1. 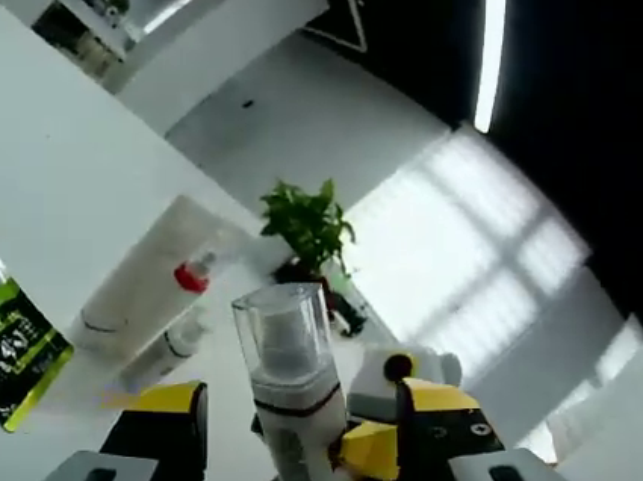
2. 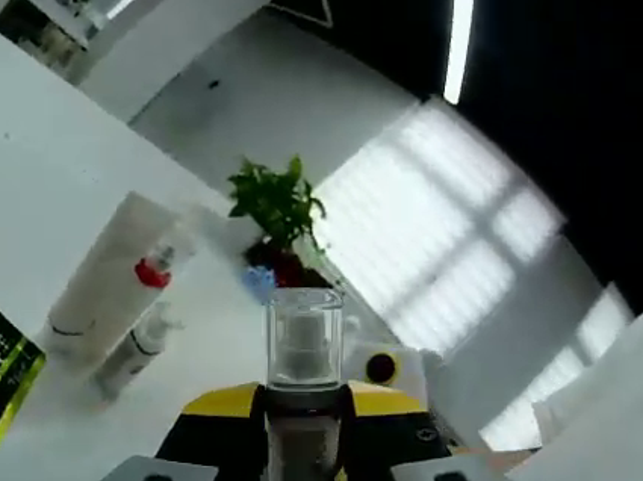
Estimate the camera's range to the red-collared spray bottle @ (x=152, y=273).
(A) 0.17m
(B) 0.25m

(B) 0.25m

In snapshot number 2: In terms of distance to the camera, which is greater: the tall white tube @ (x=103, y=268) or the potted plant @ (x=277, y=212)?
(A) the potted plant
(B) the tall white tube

(A) the potted plant

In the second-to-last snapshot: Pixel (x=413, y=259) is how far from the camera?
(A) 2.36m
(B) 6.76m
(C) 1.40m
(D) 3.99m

(A) 2.36m

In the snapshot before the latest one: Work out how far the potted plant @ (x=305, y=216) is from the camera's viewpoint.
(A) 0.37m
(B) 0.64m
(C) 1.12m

(C) 1.12m

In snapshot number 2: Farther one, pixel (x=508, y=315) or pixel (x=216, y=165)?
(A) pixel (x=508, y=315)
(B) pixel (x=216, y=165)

(B) pixel (x=216, y=165)

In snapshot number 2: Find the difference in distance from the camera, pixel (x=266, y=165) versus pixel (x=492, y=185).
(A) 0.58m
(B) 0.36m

(B) 0.36m

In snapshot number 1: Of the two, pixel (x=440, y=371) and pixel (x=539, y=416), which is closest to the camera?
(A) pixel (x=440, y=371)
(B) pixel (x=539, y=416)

(A) pixel (x=440, y=371)

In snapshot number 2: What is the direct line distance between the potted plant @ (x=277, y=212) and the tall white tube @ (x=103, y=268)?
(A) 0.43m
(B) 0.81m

(B) 0.81m

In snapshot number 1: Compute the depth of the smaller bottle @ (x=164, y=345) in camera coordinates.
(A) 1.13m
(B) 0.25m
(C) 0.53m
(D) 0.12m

(B) 0.25m

